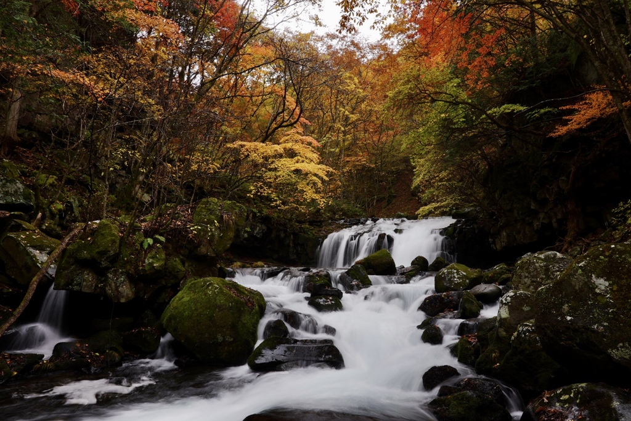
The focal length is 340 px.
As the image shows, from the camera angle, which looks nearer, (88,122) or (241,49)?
(88,122)

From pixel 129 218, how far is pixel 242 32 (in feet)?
26.4

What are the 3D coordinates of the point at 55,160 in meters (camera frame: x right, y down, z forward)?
(-8.60, -1.64, 11.35)

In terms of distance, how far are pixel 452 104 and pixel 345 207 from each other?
36.4ft

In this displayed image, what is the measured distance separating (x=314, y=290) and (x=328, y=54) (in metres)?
16.0

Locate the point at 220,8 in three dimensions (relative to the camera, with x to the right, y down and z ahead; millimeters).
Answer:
(-3838, -8189, 13906)

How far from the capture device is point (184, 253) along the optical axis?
340 inches

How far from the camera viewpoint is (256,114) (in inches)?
688

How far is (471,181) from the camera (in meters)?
13.6

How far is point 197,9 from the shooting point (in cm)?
1369

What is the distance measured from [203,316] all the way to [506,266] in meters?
9.16

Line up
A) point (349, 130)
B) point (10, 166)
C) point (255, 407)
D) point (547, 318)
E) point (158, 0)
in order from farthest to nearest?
point (349, 130), point (158, 0), point (10, 166), point (255, 407), point (547, 318)

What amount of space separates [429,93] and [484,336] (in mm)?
7281

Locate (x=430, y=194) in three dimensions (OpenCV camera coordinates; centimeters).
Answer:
(528, -75, 1573)

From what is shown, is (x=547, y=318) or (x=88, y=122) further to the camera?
(x=88, y=122)

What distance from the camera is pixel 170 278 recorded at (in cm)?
769

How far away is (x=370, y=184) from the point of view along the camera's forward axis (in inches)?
997

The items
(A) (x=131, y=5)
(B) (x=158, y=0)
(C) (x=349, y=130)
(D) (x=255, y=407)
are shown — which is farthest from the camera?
(C) (x=349, y=130)

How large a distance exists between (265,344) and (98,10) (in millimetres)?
11388

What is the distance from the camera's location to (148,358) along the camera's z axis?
6.65 meters

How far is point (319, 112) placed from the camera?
70.4ft

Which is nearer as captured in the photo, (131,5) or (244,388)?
(244,388)

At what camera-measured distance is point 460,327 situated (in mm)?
7023
